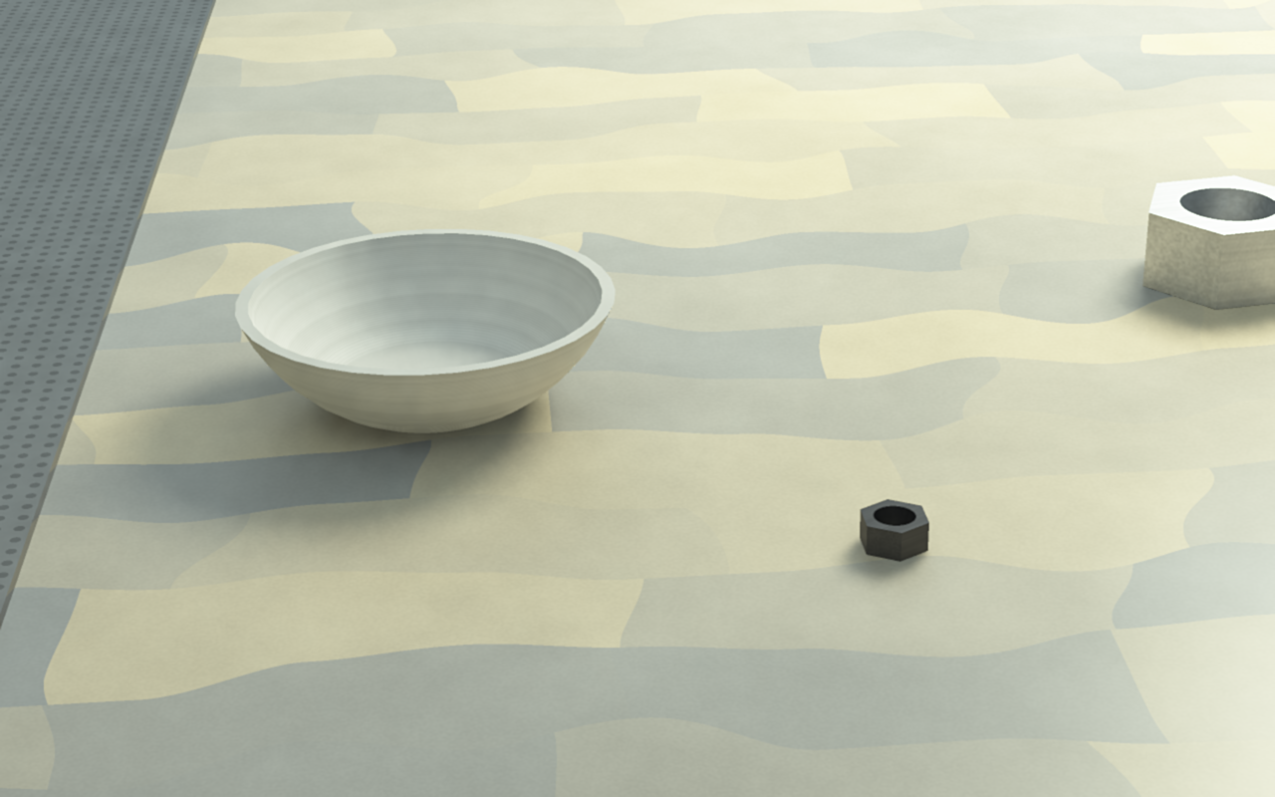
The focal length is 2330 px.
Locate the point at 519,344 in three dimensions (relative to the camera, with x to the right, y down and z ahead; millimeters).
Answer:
(-28, -13, 558)

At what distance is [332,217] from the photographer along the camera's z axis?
0.654 meters

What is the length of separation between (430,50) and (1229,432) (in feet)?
1.204

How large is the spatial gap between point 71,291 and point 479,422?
2311 millimetres

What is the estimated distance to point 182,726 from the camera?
0.420 meters

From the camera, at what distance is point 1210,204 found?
61.0 centimetres

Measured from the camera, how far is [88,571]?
47.2 centimetres

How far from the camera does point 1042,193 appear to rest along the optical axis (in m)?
0.665

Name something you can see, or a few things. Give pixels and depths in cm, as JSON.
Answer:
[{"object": "nut", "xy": [1212, 242], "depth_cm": 58.1}]

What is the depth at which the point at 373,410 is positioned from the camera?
0.509 metres

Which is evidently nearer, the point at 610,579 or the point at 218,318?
the point at 610,579

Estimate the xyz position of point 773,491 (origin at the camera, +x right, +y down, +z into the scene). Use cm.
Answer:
(2.9, 2.0, 50.0)

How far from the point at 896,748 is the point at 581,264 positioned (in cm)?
18.0

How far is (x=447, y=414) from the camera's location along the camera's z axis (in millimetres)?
510

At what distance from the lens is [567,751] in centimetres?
41.1

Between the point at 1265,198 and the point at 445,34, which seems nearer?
the point at 1265,198

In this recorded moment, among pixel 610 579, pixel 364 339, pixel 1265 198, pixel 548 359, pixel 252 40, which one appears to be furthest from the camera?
pixel 252 40

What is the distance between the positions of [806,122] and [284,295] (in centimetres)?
22.9
